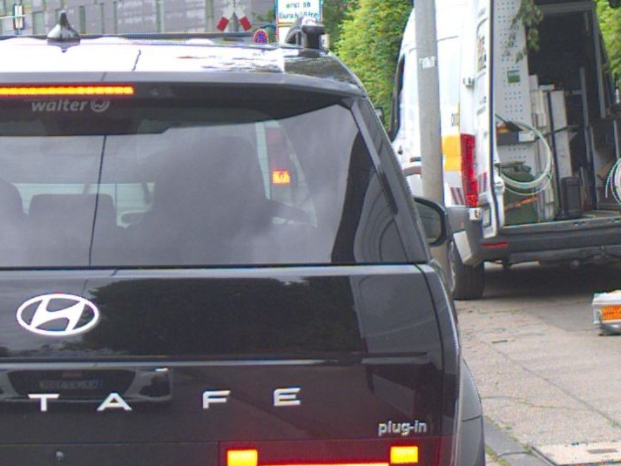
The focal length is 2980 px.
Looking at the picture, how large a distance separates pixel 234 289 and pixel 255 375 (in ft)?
0.60

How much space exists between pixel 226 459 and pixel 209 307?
0.31m

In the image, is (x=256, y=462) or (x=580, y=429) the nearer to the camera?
(x=256, y=462)

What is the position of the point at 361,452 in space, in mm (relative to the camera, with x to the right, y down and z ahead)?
(103, 446, 6131)

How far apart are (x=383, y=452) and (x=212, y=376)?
387 mm

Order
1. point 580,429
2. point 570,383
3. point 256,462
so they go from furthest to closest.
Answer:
1. point 570,383
2. point 580,429
3. point 256,462

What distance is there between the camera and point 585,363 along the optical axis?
1803 centimetres

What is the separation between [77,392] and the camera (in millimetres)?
5993

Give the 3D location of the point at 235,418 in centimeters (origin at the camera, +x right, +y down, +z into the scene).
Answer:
(-15, 37, 598)

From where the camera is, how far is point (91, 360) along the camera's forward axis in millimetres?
5924

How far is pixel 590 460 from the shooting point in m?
13.1

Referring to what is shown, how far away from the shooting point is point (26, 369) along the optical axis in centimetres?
589

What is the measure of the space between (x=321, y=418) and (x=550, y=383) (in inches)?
438

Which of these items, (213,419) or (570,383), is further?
(570,383)

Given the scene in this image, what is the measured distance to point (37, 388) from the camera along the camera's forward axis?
5.98 m

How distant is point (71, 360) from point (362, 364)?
589mm

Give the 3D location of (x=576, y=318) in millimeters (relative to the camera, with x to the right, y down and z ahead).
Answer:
(1909, 611, 21632)

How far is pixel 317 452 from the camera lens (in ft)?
20.2

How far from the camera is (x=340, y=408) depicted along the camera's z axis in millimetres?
6056

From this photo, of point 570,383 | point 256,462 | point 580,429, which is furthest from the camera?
point 570,383

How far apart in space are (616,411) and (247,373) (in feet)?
31.3

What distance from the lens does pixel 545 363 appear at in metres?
18.3
